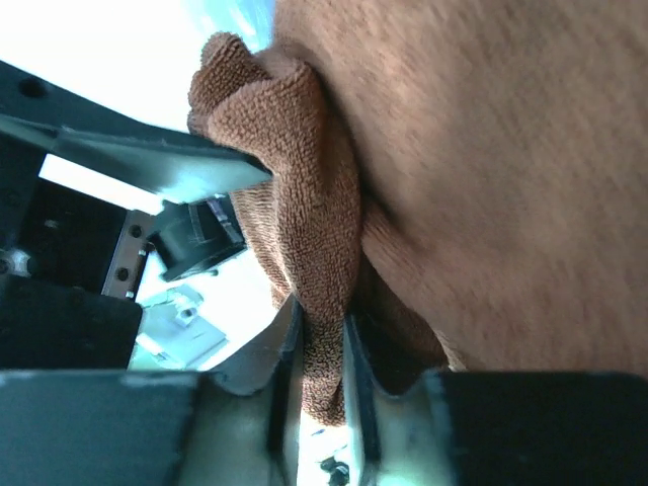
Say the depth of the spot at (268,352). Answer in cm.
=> Looks like 8.7 cm.
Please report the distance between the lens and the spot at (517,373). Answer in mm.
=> The camera is 33 mm from the spot at (517,373).
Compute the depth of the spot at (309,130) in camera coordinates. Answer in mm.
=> About 101 mm.
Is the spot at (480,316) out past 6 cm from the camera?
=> yes
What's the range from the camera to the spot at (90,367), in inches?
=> Approximately 5.9 in.
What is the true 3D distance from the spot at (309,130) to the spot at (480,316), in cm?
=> roughly 6.2 cm
